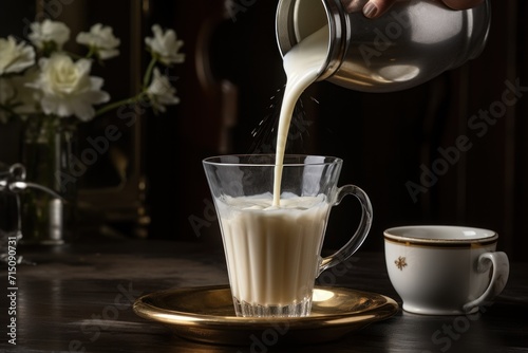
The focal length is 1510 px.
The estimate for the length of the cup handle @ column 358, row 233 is 6.9 cm.
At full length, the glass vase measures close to 12.4 cm.
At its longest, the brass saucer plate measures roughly 17.5 cm.
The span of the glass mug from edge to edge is 11.2 cm.
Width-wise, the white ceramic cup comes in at 8.9 cm.
